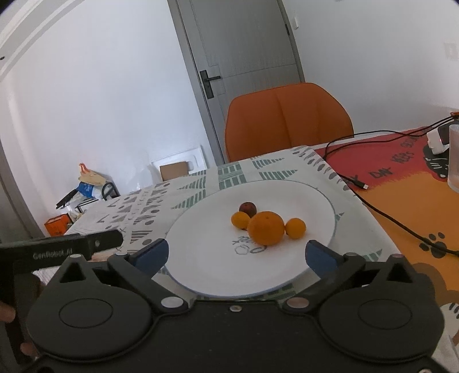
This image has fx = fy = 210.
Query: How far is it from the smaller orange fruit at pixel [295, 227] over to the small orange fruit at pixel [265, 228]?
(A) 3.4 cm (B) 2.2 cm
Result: A
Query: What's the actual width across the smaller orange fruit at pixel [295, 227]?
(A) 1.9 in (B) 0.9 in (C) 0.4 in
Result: B
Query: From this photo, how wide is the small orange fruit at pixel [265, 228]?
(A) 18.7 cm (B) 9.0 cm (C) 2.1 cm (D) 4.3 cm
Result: D
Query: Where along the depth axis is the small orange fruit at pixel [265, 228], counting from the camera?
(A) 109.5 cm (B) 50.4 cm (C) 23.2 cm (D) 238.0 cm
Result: C
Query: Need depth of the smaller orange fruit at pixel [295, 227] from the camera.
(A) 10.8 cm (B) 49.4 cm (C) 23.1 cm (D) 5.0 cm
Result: C
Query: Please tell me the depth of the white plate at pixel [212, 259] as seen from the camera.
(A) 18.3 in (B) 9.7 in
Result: B
